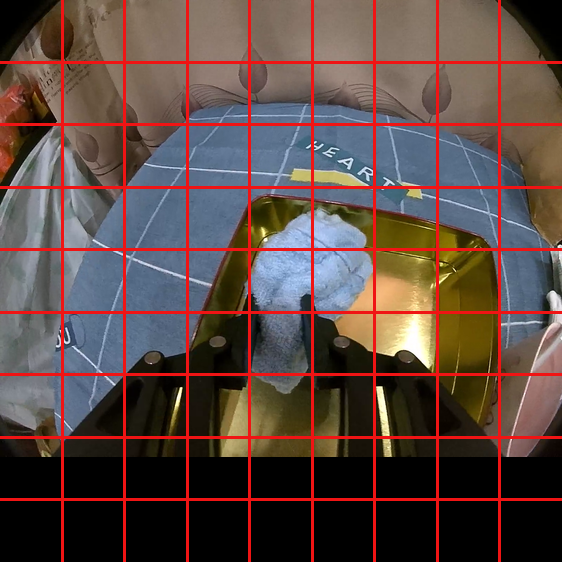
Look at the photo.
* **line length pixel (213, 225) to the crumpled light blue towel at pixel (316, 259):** 11.2 cm
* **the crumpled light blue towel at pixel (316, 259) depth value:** 11.8 cm
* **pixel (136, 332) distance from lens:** 14.7 cm
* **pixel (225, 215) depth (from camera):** 19.5 cm
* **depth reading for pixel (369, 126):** 23.7 cm
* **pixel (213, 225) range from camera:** 19.1 cm
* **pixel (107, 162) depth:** 35.5 cm
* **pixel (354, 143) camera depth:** 22.3 cm
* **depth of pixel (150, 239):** 19.1 cm
